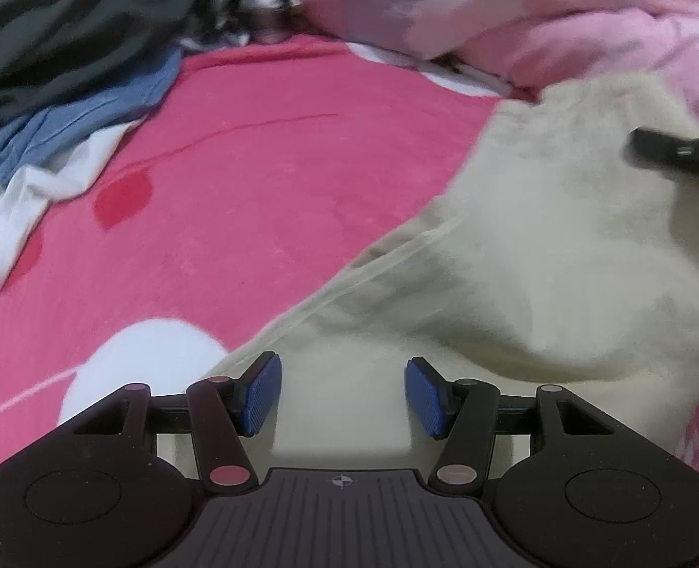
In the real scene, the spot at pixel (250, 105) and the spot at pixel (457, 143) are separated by 0.166 m, point to point.
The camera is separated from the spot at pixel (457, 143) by 0.268 m.
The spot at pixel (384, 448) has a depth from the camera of 0.127 m.
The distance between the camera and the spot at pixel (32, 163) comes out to 0.205 m.
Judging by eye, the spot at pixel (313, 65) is 0.323 m from the camera.
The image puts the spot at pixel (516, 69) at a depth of 0.295 m.
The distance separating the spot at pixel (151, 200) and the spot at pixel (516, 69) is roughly 0.331 m.
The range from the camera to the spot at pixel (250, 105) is 0.277 m.
